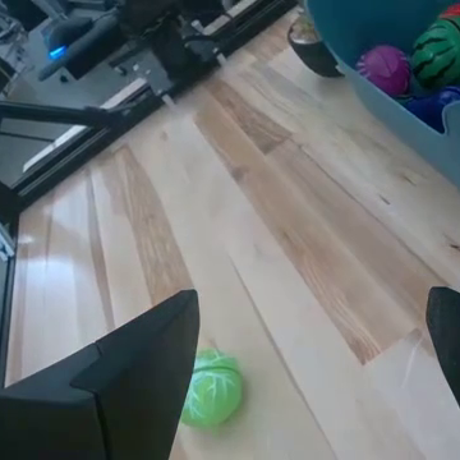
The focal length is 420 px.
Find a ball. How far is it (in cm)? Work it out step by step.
Pixel: (215, 389)
Edges: (206, 426), (224, 354)
Size in pixels = √((224 - 206)² + (426 - 354)²) = 74 px
Actual size ≈ 4.6 cm
Distance = focal length · actual size / size in pixels = 420 · 4.6 / 74 = 26.1 cm
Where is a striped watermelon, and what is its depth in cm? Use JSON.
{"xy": [447, 50], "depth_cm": 34.1}
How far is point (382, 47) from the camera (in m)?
0.394
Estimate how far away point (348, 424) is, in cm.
25.2
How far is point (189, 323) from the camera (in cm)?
9.7
